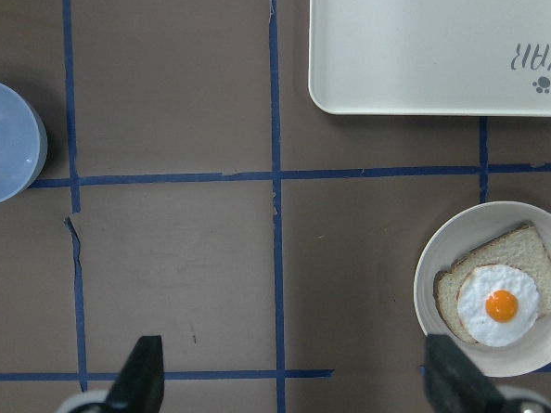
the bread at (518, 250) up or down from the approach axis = down
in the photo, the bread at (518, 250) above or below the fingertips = above
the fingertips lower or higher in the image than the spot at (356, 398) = higher
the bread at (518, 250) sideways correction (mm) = right: 283
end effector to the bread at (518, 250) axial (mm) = 319
